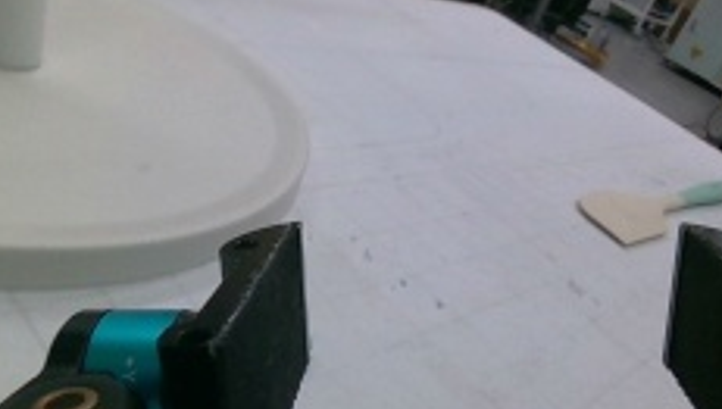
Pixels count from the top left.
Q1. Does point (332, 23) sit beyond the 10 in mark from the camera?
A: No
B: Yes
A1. B

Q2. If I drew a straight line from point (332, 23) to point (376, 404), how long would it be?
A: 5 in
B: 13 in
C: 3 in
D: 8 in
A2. B

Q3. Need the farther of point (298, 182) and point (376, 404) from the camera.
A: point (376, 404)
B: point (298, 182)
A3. B

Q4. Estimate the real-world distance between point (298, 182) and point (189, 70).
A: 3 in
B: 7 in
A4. A

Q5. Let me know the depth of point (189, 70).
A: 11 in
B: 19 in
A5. A

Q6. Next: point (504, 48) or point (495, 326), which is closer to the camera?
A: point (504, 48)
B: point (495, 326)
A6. B

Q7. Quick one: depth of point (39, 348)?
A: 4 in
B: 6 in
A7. B

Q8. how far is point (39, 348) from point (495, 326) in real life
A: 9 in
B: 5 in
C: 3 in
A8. B

